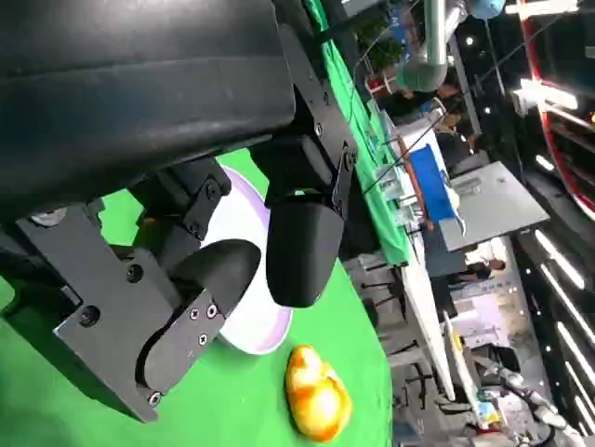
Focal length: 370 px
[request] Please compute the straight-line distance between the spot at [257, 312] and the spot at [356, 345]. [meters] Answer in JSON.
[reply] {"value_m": 0.333}
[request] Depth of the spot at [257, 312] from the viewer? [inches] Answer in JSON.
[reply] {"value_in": 15.4}
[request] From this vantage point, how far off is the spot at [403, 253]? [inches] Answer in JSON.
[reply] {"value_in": 42.0}
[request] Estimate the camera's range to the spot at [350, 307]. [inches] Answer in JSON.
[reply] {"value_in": 28.2}
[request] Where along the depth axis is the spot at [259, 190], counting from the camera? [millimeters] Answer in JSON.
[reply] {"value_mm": 519}
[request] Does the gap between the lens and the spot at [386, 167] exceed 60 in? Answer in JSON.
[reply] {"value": false}
